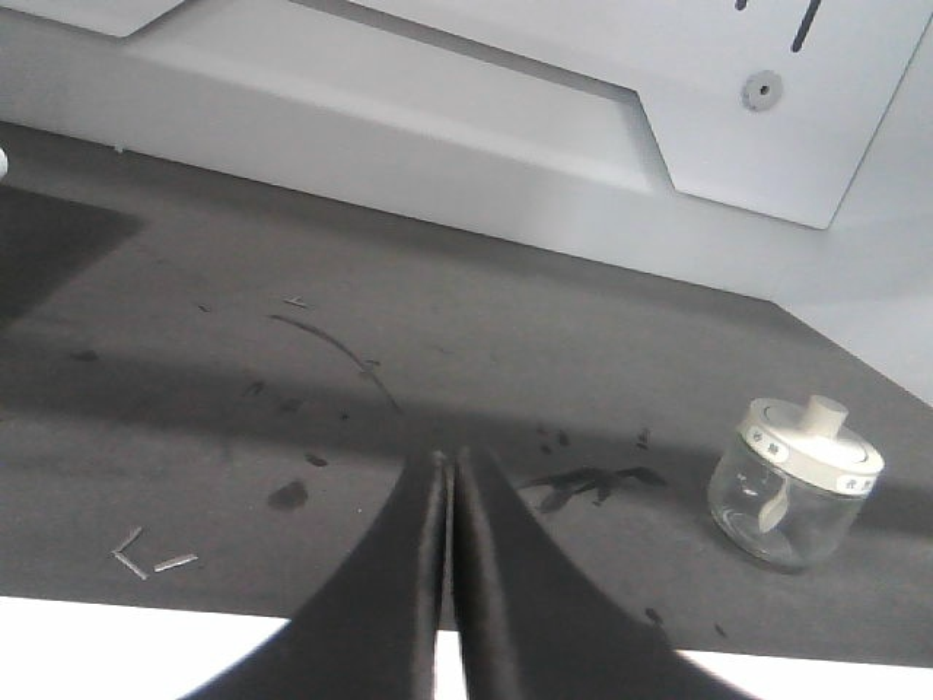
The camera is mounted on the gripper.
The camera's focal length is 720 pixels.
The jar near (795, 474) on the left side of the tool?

No.

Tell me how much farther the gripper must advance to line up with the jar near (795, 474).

Approx. 25.5 centimeters.

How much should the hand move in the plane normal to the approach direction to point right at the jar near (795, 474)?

Right by 20.3 centimeters, down by 16.8 centimeters.

